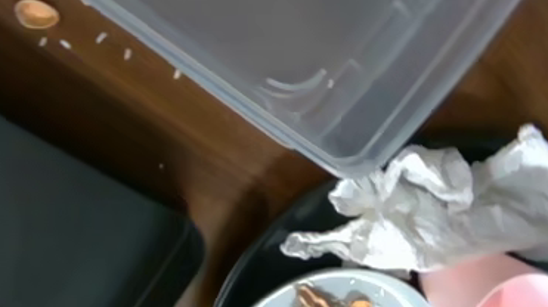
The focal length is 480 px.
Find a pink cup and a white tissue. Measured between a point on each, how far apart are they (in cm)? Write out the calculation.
Pink cup: pixel (528, 304), depth ≈ 33.2 cm
White tissue: pixel (442, 210), depth ≈ 32.3 cm
Gap in the image plane ≈ 9.1 cm
Depth gap = 33.2 - 32.3 = 0.9 cm
Straight-line distance = √(gap in the image plane² + depth gap²) = √(9.1² + 0.9²) = 9.1 cm
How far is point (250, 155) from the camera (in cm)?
32.0
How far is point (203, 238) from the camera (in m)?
0.32
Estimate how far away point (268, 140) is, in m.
0.32
